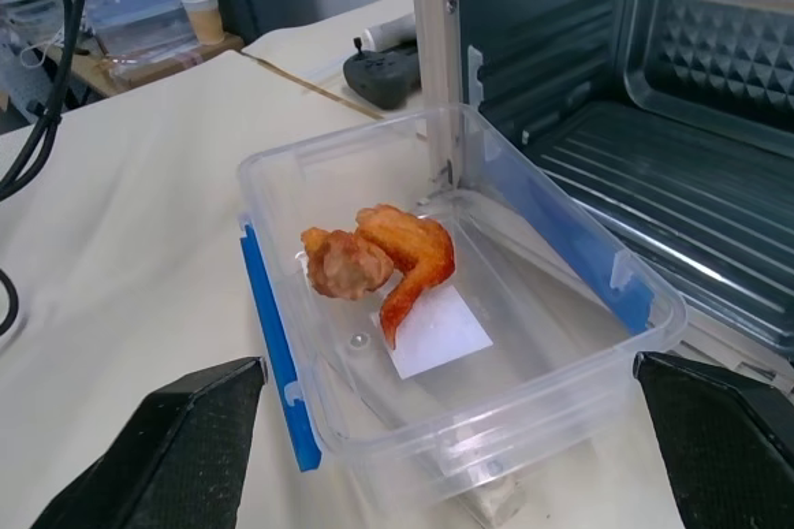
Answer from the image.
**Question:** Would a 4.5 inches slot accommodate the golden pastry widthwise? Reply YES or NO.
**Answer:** YES

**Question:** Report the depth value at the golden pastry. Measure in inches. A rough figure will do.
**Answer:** 11 inches

